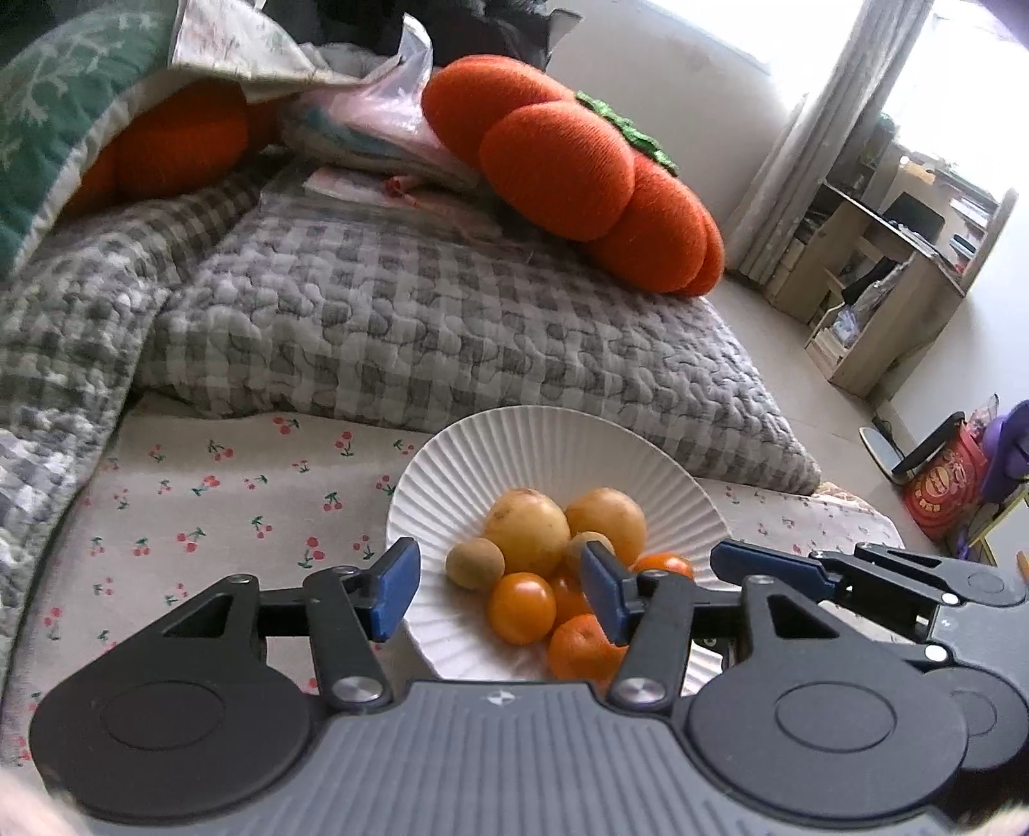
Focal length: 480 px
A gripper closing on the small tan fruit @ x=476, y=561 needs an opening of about 0.03 m.
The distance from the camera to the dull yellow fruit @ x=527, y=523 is 0.24 m.
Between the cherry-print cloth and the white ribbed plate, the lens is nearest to the cherry-print cloth.
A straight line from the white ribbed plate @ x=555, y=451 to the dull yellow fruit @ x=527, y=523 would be 0.08 m long.
